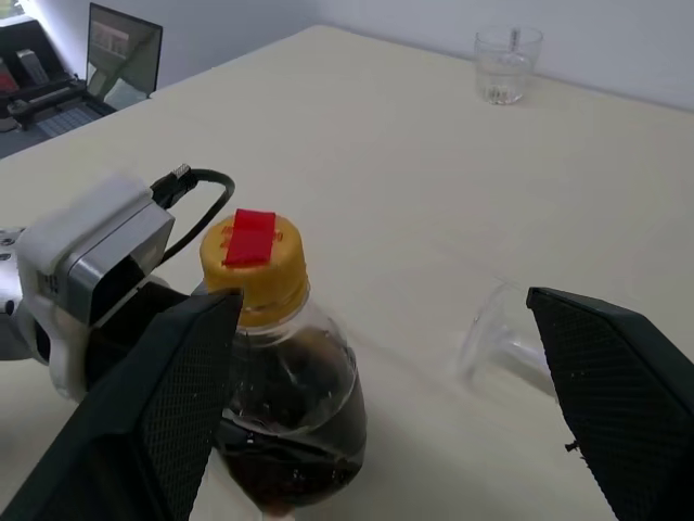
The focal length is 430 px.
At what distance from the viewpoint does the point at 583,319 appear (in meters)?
0.082

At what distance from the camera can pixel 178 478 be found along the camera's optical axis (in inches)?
2.65

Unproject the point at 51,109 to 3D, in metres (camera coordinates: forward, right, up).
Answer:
(0.978, -0.670, 0.348)

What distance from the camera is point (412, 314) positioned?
0.350m

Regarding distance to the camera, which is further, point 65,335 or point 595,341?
point 65,335

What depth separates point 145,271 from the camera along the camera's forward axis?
6.69 inches

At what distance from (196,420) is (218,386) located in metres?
0.012

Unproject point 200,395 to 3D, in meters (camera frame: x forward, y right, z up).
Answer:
(0.076, -0.025, -0.024)

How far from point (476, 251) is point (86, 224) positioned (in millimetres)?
329

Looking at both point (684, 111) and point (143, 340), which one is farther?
point (684, 111)

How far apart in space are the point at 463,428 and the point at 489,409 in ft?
0.077

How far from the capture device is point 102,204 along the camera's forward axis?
0.477ft

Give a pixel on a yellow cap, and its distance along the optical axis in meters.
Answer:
(273, 287), 0.125 meters

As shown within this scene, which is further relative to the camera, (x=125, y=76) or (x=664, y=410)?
(x=125, y=76)

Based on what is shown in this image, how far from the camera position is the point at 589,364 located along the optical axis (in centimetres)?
8.0

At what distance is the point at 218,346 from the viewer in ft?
0.284

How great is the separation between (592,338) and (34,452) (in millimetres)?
350

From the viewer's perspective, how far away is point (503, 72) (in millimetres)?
545
